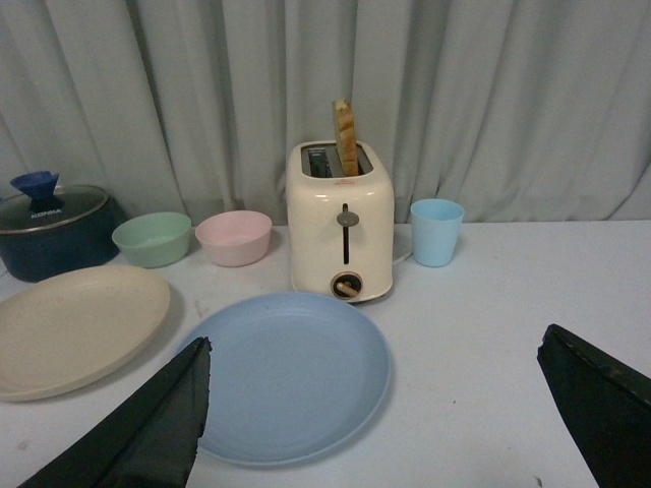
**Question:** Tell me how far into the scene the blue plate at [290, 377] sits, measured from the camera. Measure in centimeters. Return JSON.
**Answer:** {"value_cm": 42.0}

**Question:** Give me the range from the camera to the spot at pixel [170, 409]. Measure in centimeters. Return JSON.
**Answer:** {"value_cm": 7.8}

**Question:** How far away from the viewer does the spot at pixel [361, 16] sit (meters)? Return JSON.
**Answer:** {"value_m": 0.524}

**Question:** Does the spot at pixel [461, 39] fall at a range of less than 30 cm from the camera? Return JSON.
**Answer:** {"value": false}

